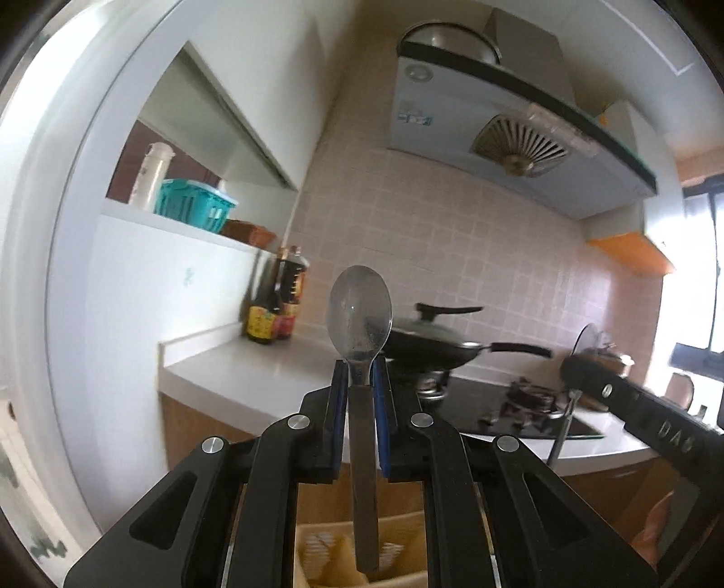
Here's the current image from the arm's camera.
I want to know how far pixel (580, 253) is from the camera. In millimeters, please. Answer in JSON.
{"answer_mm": 940}
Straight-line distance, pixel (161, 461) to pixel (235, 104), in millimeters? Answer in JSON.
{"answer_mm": 723}
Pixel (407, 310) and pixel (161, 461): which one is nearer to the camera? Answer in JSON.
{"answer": "pixel (161, 461)"}
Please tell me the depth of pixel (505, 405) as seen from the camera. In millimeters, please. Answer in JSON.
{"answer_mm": 656}
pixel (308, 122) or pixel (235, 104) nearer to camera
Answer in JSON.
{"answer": "pixel (235, 104)"}
